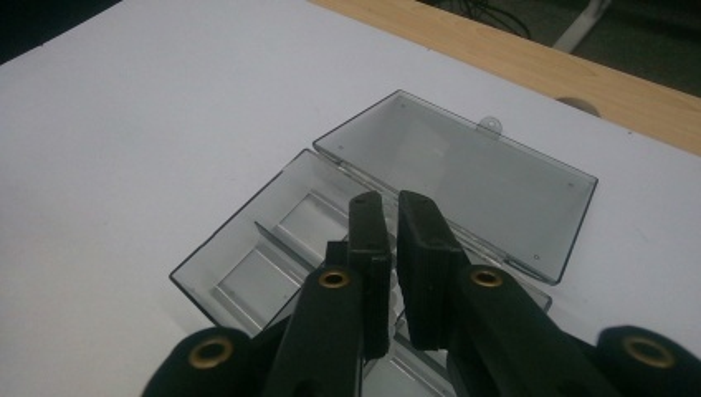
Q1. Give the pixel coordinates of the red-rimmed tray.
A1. Can't see any red-rimmed tray

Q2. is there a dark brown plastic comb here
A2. No

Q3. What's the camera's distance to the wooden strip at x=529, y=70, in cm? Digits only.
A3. 36.1

